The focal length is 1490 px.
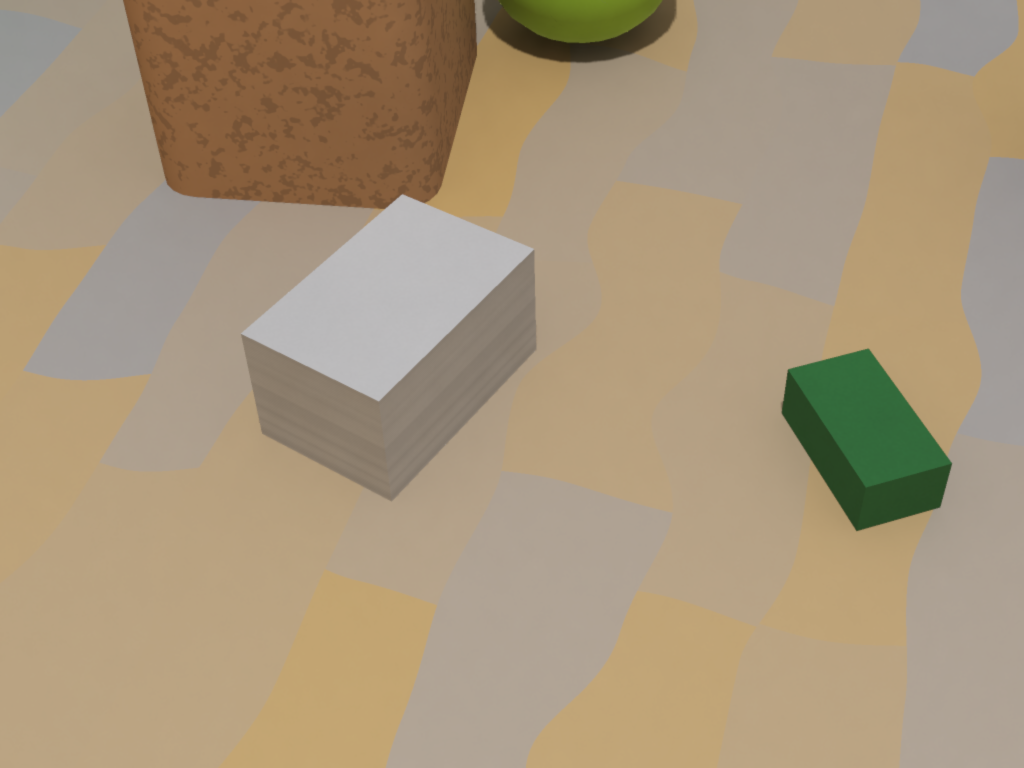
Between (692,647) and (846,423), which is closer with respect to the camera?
(692,647)

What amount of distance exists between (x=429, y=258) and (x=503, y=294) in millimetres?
19

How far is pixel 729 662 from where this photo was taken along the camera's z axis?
0.30m

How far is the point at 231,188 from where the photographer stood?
0.41m

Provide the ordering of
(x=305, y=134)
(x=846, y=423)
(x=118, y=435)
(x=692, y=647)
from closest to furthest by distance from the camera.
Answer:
(x=692, y=647)
(x=846, y=423)
(x=118, y=435)
(x=305, y=134)

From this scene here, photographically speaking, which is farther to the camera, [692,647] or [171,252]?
[171,252]

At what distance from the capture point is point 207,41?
382 mm

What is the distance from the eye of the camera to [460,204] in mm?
414

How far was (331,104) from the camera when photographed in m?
0.39

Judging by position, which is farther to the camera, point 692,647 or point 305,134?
point 305,134

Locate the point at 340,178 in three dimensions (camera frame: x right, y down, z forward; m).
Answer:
(-0.047, -0.056, 0.408)

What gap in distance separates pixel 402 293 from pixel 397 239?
1.9 centimetres

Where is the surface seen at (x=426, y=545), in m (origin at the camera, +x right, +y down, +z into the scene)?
(-0.019, 0.036, 0.329)

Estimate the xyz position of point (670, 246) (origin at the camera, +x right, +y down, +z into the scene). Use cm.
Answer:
(4.2, -3.7, 39.9)

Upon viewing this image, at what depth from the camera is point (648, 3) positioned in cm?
44.8

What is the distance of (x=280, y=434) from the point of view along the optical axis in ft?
1.15

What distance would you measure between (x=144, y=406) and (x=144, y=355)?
0.060ft

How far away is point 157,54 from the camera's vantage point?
15.24 inches

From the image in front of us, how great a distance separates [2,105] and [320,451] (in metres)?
0.19

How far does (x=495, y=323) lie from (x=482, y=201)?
0.252 feet

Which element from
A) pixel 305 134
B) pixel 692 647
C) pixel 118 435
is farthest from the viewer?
pixel 305 134

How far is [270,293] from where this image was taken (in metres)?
0.39

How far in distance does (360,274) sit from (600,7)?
0.14 m
